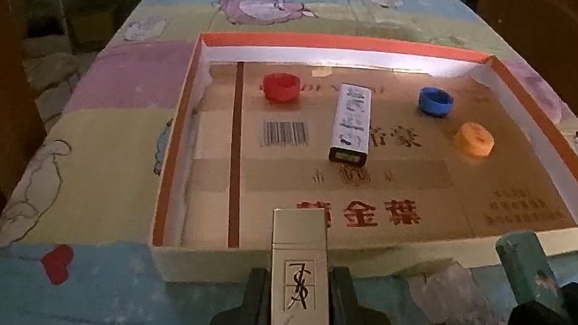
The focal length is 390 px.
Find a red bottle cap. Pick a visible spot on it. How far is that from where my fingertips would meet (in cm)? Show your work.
Where the fingertips would meet: pixel (301, 279), depth ≈ 13.1 cm
Red bottle cap: pixel (279, 87), depth ≈ 29.5 cm
Ahead = object depth - fingertip depth = 29.5 - 13.1 = 16.4 cm
Right of the fingertips ≈ -1.7 cm
Down from the fingertips ≈ -10.7 cm
Distance = √(ahead² + right² + down²) = √(16.4² + (-1.7)² + (-10.7)²) = 19.7 cm
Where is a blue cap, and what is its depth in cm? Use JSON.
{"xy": [434, 101], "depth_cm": 31.7}
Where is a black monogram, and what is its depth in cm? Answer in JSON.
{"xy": [299, 299], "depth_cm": 10.9}
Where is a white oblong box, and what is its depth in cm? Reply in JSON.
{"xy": [352, 129], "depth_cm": 26.1}
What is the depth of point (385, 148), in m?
0.27
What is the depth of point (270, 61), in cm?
34.3
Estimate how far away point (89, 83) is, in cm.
30.6
